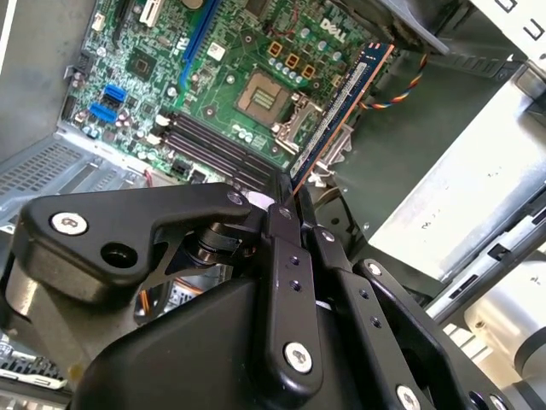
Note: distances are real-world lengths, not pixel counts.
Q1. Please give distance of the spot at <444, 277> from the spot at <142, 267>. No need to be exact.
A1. About 26cm.

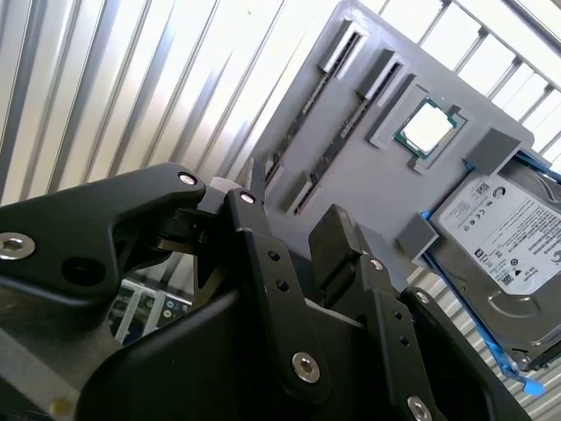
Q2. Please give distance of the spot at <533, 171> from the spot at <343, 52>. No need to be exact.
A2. About 16cm.

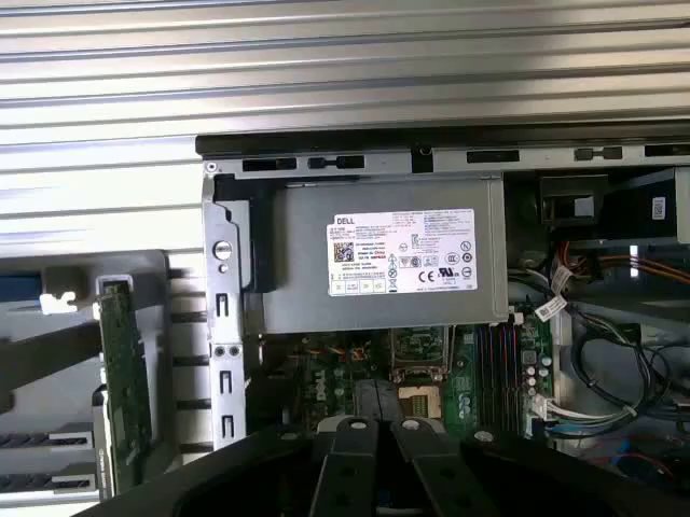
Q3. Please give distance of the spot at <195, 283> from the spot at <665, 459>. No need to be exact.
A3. About 44cm.

